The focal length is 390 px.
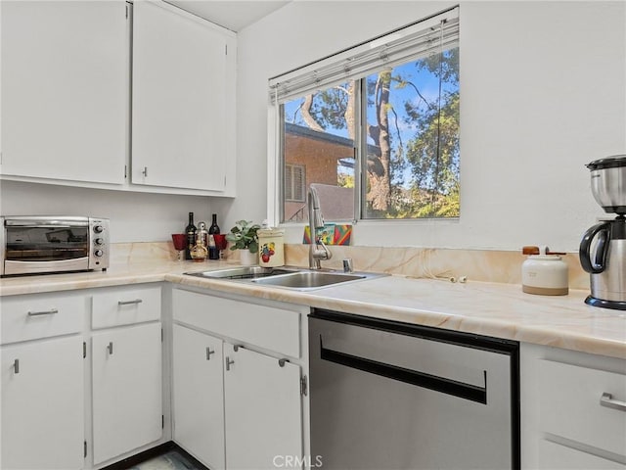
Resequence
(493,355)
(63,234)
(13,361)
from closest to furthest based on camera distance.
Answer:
1. (493,355)
2. (13,361)
3. (63,234)

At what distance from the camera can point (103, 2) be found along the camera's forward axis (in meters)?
2.05

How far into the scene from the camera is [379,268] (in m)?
1.87

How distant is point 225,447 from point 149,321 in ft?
2.27

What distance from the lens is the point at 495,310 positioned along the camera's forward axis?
1021 millimetres

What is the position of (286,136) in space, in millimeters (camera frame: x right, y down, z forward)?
(-172, -628, 2498)

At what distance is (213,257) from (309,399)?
156 cm

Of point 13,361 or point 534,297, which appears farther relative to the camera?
point 13,361

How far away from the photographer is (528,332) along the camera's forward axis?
85 cm

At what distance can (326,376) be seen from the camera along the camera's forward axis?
1.25 meters

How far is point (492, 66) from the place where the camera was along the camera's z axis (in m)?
1.54

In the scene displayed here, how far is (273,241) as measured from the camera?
221 cm

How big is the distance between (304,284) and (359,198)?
0.54 meters

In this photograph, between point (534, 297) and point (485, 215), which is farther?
point (485, 215)

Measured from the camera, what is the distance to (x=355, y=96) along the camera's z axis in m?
2.12

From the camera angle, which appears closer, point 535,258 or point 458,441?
point 458,441

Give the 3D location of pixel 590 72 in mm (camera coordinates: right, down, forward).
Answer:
(935, -546, 1318)

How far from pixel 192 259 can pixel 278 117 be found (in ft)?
3.57

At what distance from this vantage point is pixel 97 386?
1.73m

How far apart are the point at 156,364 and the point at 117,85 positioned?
4.89 feet

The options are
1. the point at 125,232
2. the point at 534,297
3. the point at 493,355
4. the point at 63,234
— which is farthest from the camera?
the point at 125,232

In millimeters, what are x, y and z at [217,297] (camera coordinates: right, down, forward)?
(-408, 266, 1673)

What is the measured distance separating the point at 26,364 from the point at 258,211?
4.71 feet
